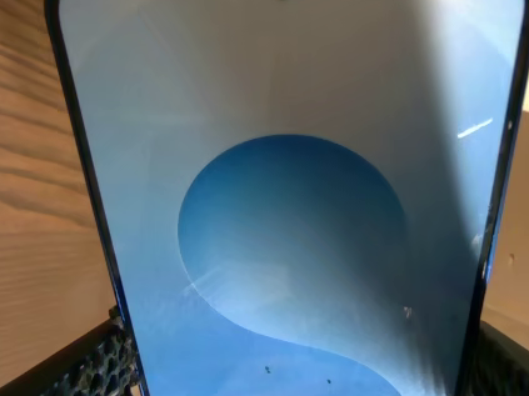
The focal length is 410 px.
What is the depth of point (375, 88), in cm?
6.6
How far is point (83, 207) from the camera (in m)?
0.256
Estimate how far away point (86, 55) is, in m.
0.068
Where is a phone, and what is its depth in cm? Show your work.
Pixel: (293, 103)
Edge pixels: (91, 198), (502, 198)
Size in the image = 502 − 91 = 411 px
Actual size ≈ 7.5 cm
Depth = focal length × actual size / size in the image = 410 × 7.5 / 411 = 7.5 cm
